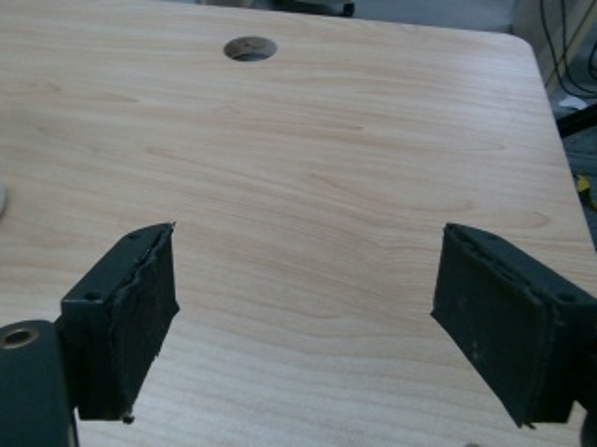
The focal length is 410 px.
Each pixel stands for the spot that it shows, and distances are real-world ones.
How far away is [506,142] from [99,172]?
283mm

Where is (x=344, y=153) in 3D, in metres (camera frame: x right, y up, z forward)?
(0.031, 0.048, 0.282)

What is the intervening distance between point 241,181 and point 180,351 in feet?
0.382

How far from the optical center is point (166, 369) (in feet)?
0.591

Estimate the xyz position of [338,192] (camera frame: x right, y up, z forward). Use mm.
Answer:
(25, 19, 258)

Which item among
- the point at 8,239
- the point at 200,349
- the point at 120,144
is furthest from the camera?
the point at 120,144

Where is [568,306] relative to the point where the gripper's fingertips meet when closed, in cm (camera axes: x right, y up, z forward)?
(4.2, -0.7, -4.6)

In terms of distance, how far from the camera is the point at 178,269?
0.706 ft

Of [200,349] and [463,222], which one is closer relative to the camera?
[200,349]

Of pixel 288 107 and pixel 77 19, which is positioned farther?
pixel 77 19

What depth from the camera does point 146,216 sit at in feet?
0.782

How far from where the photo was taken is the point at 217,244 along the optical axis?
0.745ft

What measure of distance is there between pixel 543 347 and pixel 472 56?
1.222ft

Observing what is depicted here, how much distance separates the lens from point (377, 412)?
174 mm

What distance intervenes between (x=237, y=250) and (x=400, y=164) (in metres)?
0.127

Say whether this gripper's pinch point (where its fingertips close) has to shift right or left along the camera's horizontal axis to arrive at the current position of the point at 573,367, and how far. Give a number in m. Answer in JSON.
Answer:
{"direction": "right", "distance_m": 0.045}

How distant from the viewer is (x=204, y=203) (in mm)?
247

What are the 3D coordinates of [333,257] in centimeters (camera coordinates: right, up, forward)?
(1.8, -1.9, 22.5)

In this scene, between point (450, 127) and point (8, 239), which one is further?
point (450, 127)

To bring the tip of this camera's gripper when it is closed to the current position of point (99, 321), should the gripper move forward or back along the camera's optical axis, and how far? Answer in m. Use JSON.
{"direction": "back", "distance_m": 0.049}

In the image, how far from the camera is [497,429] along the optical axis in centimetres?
17.2

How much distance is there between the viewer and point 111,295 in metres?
0.066

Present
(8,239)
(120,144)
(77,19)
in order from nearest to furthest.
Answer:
(8,239) → (120,144) → (77,19)

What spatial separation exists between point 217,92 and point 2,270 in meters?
0.202

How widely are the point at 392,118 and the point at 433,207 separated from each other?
0.092m

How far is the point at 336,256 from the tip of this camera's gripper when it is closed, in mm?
115

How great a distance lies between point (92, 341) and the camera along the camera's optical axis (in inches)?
2.54
